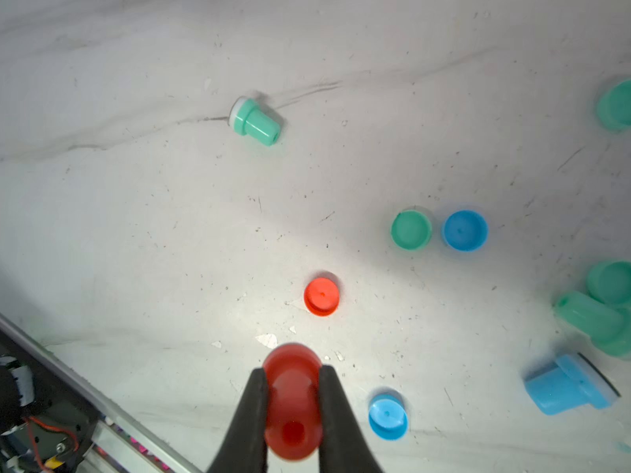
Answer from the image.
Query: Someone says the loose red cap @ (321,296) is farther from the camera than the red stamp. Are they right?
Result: yes
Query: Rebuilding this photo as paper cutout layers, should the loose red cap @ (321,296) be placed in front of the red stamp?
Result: no
